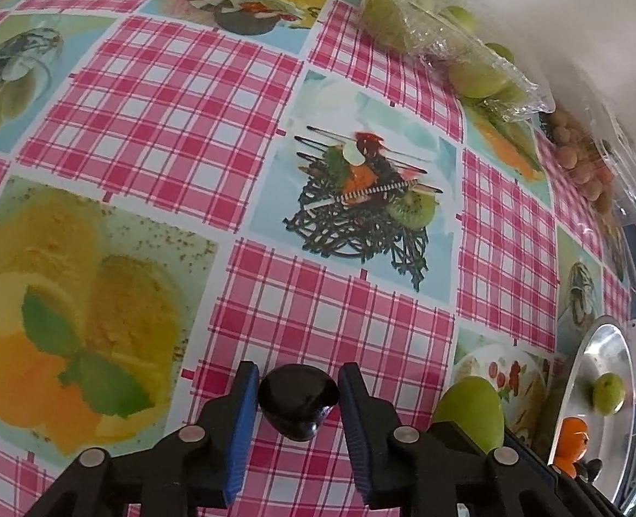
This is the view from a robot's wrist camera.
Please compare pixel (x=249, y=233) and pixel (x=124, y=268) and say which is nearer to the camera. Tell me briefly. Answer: Pixel (x=124, y=268) is nearer.
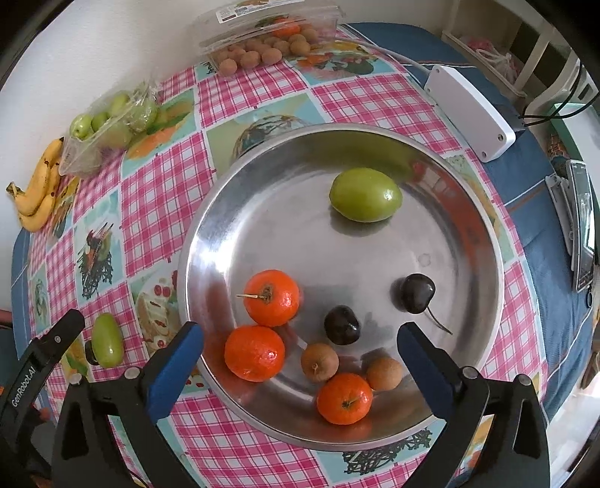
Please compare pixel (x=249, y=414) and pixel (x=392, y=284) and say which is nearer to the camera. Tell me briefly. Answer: Pixel (x=249, y=414) is nearer.
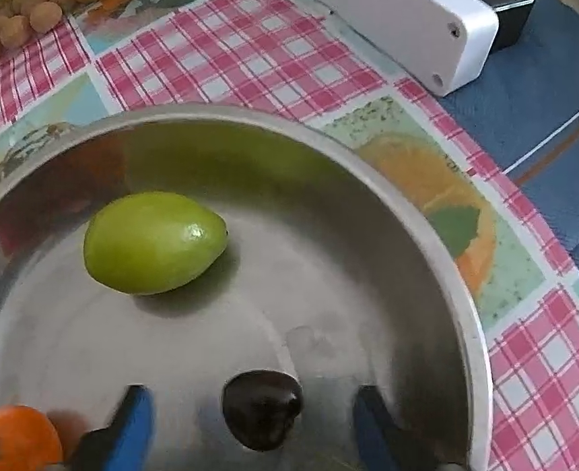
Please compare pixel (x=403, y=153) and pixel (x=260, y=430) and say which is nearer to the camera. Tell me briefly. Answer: Pixel (x=260, y=430) is nearer.
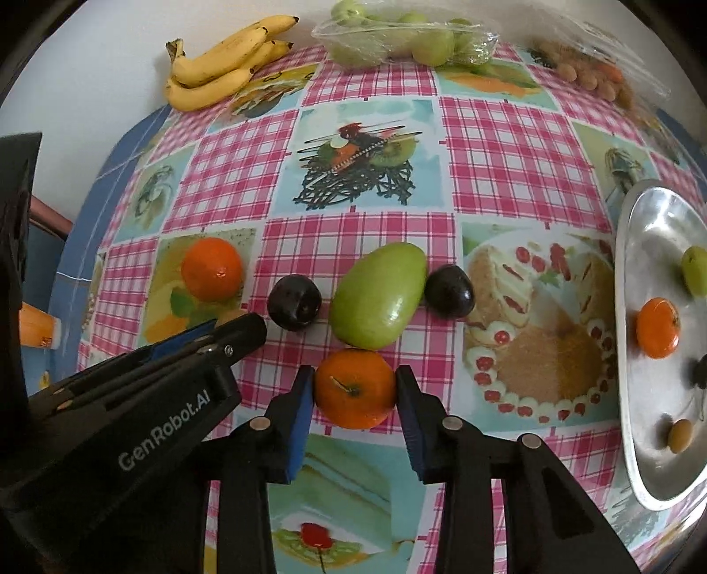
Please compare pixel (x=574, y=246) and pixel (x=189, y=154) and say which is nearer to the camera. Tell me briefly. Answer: Pixel (x=574, y=246) is nearer.
